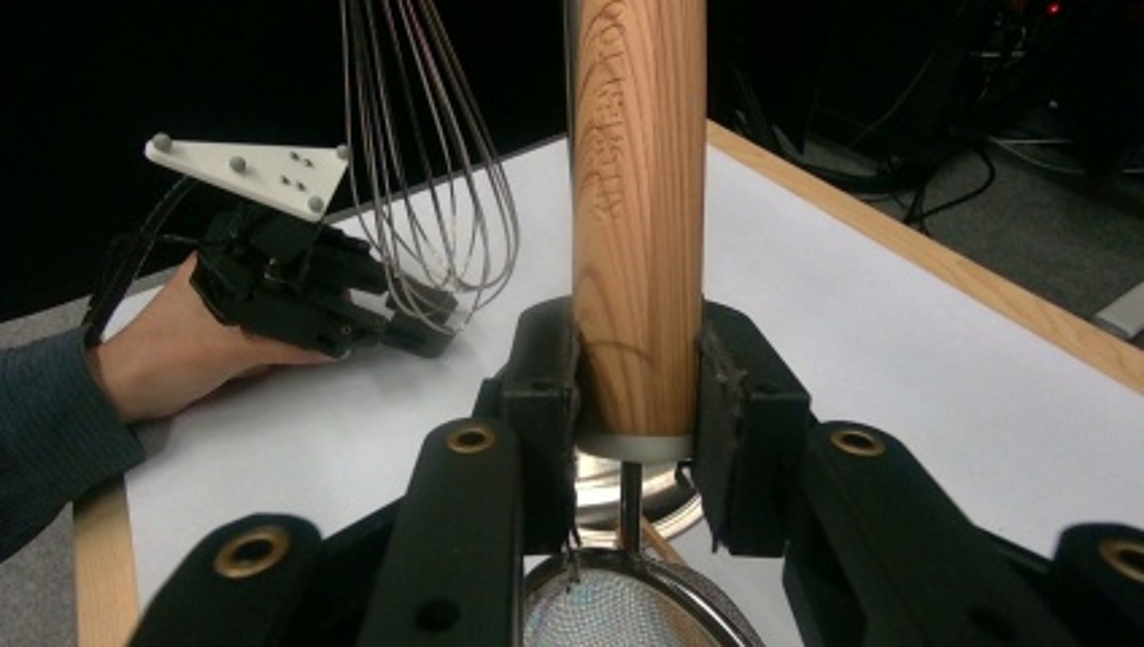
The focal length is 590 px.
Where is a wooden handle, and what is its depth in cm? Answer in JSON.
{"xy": [640, 39], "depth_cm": 9.3}
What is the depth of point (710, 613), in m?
0.09
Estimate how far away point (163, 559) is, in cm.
29.2
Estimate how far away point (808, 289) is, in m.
0.40
